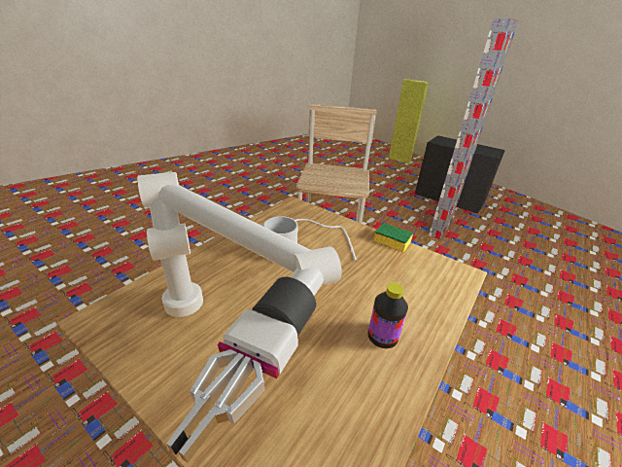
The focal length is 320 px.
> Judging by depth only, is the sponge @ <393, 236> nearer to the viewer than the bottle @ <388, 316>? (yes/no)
No
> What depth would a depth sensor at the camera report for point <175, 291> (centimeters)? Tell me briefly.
Estimated at 66.5 centimeters.
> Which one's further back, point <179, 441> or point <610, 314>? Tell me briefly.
Point <610, 314> is the more distant one.
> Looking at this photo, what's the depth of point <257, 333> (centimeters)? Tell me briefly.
The camera is 40.4 centimeters from point <257, 333>.
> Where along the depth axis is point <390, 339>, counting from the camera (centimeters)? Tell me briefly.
Looks like 62.9 centimeters.
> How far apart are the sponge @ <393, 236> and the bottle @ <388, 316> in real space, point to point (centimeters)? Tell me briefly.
Approximately 36.7 centimeters.
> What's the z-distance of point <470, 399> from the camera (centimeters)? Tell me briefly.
It's roughly 134.8 centimeters from the lens.
